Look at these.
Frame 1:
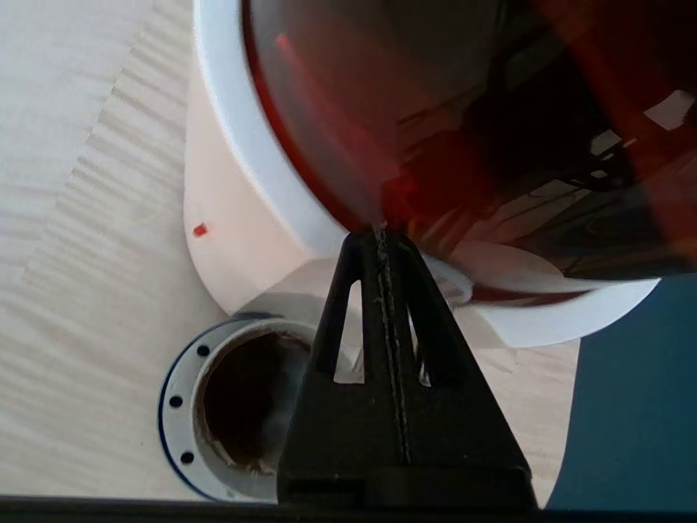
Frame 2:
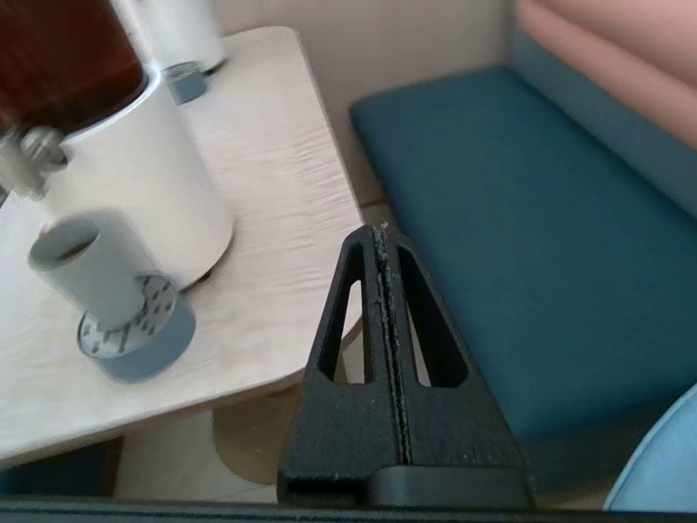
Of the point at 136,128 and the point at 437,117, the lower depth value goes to the point at 136,128.
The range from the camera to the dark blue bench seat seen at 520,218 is 40.2 inches.
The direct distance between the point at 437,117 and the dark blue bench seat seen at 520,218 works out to 19.3 inches.
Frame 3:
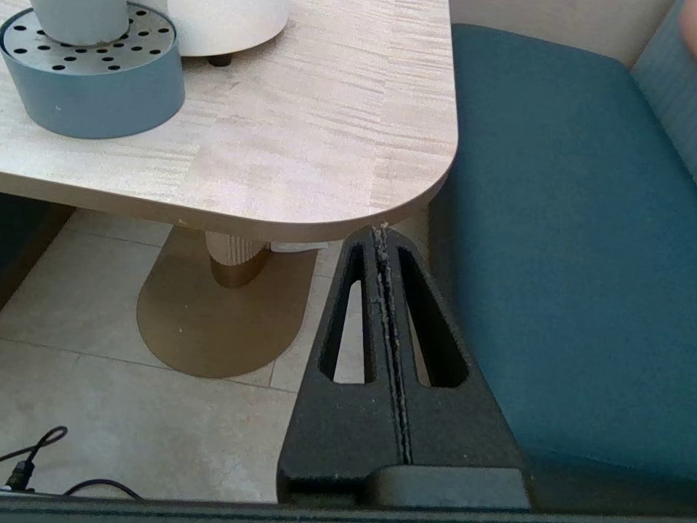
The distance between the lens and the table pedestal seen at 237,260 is 42.4 inches.
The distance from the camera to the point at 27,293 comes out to 41.1 inches.
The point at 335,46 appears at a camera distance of 19.0 inches.
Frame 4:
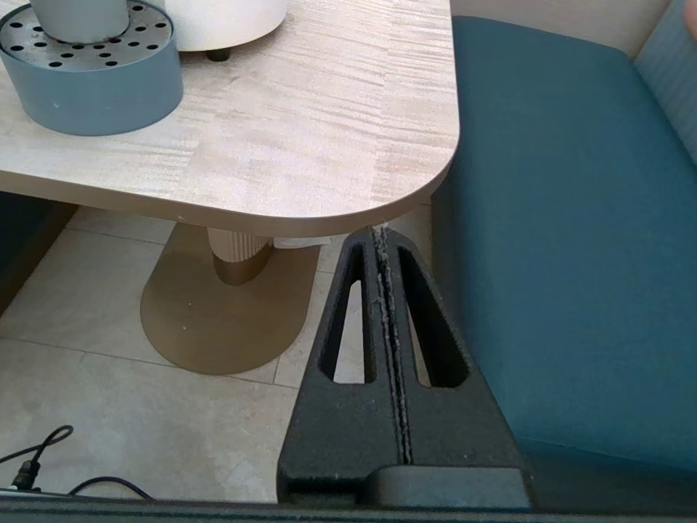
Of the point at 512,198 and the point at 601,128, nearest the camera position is the point at 512,198.
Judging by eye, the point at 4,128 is 12.8 inches from the camera.
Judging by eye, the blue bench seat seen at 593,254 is 30.9 inches from the camera.
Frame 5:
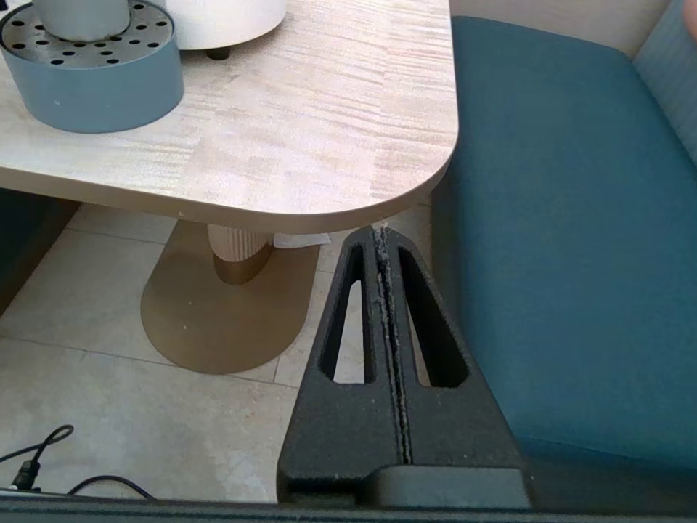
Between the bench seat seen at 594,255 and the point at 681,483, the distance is 13.4 inches.
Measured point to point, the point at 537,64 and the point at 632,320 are 29.6 inches apart.
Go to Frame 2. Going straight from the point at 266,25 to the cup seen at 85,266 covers 43.4 inches.
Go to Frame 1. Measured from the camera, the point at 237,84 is 5.0 inches away.
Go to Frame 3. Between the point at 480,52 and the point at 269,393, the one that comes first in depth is the point at 269,393.
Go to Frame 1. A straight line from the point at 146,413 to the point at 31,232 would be 5.8 inches long.
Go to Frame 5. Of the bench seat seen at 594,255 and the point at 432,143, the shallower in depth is the point at 432,143.
